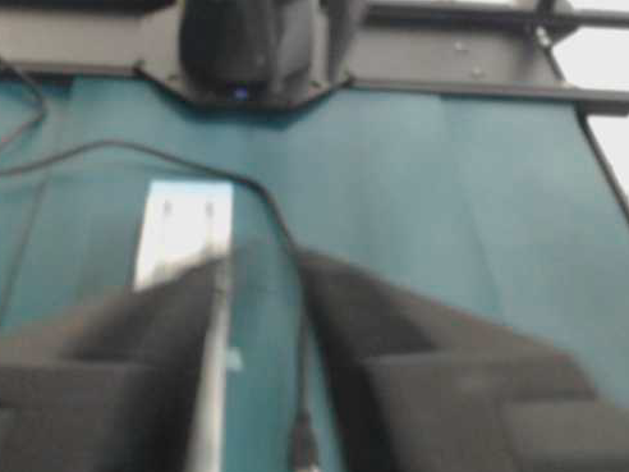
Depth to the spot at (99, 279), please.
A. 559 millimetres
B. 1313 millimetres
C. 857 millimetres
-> A
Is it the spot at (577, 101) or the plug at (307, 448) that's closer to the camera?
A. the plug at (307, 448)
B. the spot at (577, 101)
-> A
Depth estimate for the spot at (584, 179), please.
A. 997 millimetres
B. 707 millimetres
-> B
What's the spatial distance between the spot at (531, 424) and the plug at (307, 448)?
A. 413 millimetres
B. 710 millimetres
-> A
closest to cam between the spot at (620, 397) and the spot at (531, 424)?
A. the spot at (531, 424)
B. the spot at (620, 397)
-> A
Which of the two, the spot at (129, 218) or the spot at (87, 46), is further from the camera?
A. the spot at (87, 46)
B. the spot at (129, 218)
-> A
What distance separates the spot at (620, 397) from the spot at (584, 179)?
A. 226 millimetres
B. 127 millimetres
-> A
